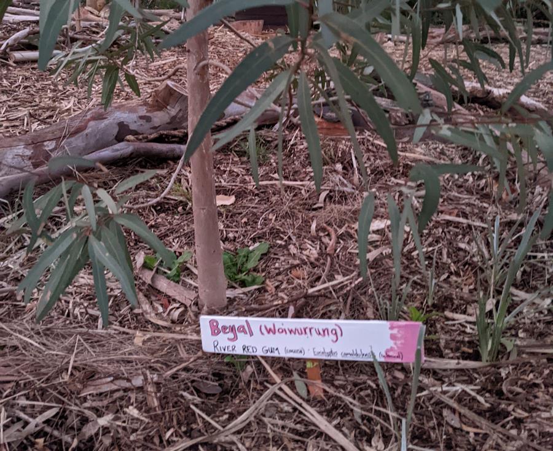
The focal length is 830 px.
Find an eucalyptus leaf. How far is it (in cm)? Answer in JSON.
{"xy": [237, 86], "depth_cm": 81.7}
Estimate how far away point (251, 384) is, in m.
1.291
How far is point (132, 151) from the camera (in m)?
1.862
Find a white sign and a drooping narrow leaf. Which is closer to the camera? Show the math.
White sign: at (310, 337), depth ≈ 124.4 cm
Drooping narrow leaf: at (343, 107), depth ≈ 82.0 cm
Depths: 82.0 < 124.4
Closer to the camera: drooping narrow leaf
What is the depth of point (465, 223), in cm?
160.9
